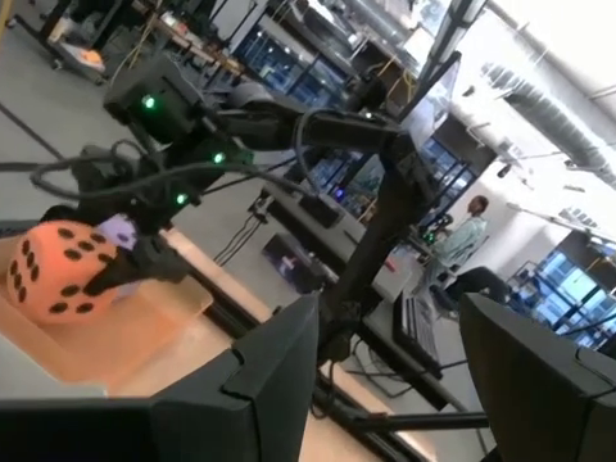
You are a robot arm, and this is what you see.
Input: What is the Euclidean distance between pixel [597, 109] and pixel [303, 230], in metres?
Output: ~3.793 metres
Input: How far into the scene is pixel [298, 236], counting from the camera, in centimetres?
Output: ~107.8 centimetres
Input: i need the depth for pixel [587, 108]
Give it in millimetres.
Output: ~3547 millimetres
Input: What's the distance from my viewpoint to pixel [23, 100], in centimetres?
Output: ~284.8 centimetres
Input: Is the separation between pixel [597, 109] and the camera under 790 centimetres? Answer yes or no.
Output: Yes
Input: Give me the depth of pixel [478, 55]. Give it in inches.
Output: ~148.7 inches
